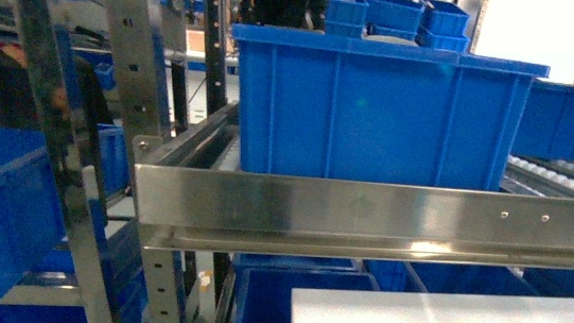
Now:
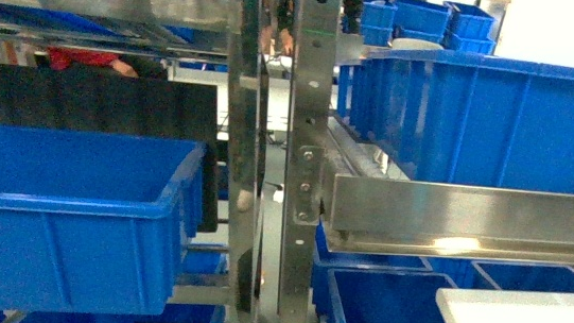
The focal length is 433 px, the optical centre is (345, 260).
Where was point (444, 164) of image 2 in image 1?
[262, 152]
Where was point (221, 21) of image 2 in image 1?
out of view
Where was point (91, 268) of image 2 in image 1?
out of view
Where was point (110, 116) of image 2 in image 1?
out of view
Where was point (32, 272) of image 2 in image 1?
out of view
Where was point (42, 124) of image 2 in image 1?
out of view
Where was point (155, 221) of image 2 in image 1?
out of view
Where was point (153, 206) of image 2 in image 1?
out of view
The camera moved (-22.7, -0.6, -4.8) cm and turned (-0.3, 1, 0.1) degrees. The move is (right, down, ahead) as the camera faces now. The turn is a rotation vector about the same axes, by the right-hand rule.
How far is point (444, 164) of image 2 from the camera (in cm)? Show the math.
Same point in image 1: (262, 152)
Lens distortion: small
Without the rotation = (262, 152) rotated by (0.3, -1, -0.1) degrees = (254, 149)
Parallax in x = 254 - 444 = -190 px
Pixels from centre = 254 - 345 = -91 px
Depth = (focal length · move right - pixels from centre · move ahead) / parallax = (433 · (-22.7) - (-91) · (-4.8)) / (-190) = (-9829.1 - 436.8) / (-190) = -10265.9 / (-190) = 54.0 cm
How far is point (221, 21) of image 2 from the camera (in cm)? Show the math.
Same point in image 1: out of view, so can't triangulate
Depth ≈ 48.9 cm
